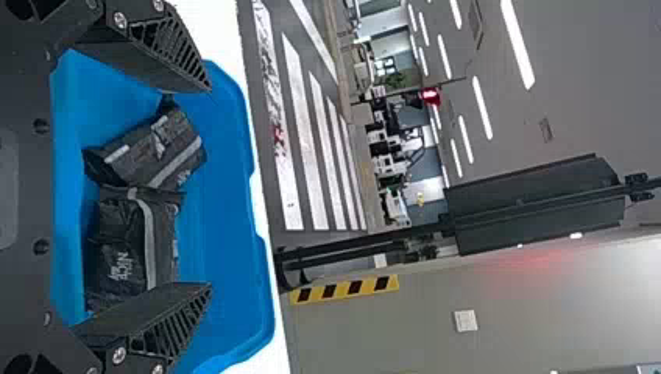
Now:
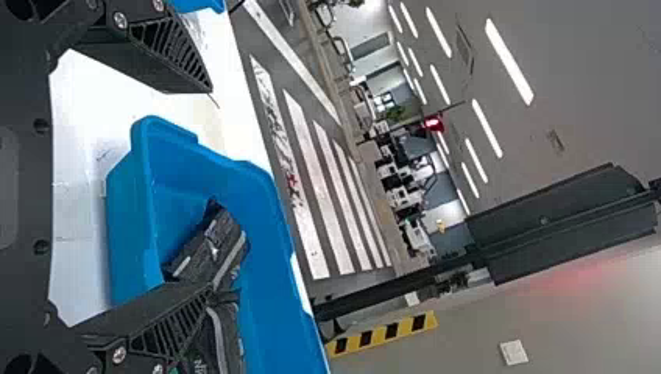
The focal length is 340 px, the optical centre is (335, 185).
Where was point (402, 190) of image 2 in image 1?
[389, 158]
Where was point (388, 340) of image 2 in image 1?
[350, 295]
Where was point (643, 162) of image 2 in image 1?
[623, 162]
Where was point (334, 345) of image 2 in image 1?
[297, 293]
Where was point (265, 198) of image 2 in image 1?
[231, 111]
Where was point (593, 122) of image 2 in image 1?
[586, 115]
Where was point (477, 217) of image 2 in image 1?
[456, 188]
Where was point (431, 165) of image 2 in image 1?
[421, 138]
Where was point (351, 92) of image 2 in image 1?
[353, 50]
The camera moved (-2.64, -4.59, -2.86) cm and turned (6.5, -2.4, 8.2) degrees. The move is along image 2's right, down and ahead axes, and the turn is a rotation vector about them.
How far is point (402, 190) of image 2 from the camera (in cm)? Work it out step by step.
Match in image 1: (389, 158)
Lens distortion: small
With the camera's turn undone = (389, 158) rotated by (-6.5, 2.4, -8.2) degrees = (402, 188)
Shift in y = 188 − 190 = -2 px, too small to triangulate
Depth by eye ≈ 836.6 cm
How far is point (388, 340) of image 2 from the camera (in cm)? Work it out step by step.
Match in image 1: (350, 295)
Lens distortion: small
With the camera's turn undone = (350, 295) rotated by (-6.5, 2.4, -8.2) degrees = (384, 335)
Shift in y = 335 − 340 = -5 px, too small to triangulate
Depth by eye ≈ 229.0 cm
